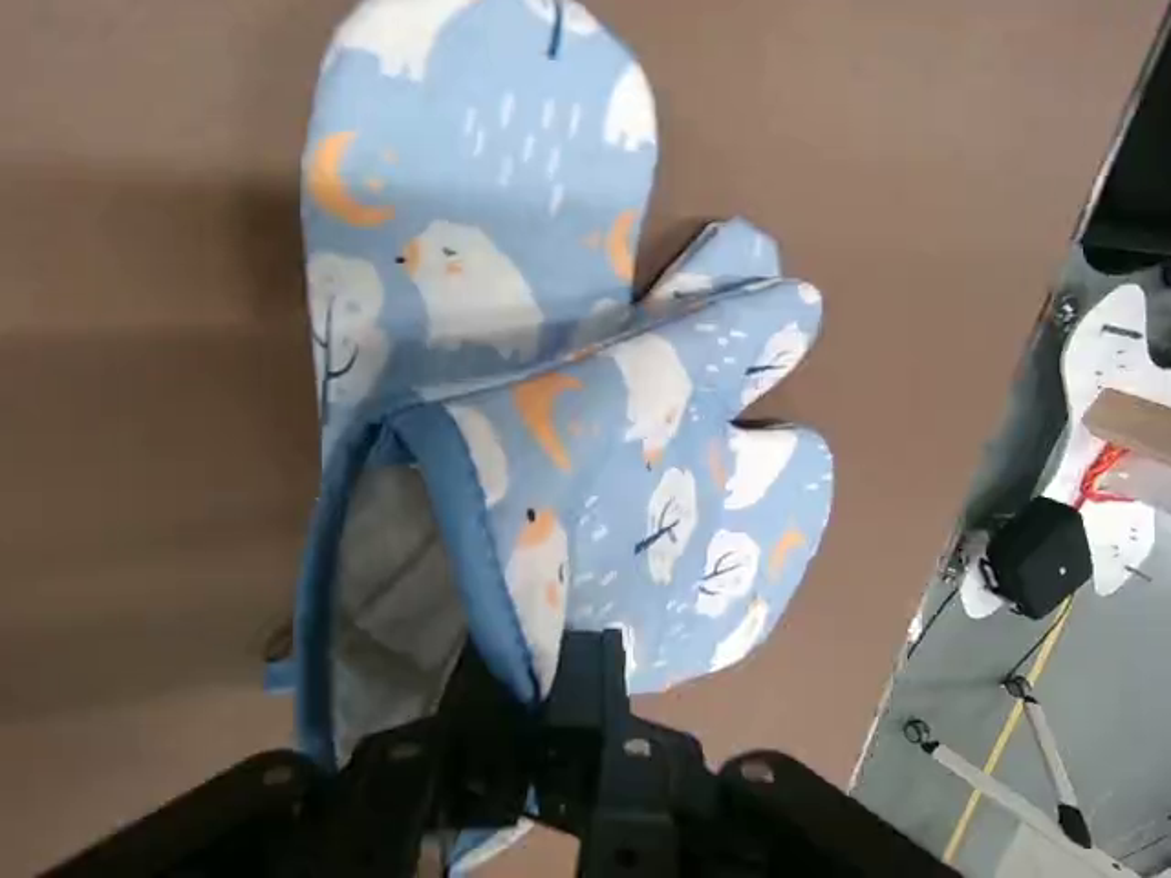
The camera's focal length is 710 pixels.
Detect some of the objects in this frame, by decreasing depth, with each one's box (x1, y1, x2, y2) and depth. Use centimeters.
1. white tripod: [904, 677, 1140, 878]; 185.2 cm
2. black cube: [986, 498, 1092, 620]; 161.3 cm
3. brown cardboard box: [1083, 388, 1171, 466]; 155.5 cm
4. brown cardboard box: [0, 0, 1162, 874]; 30.2 cm

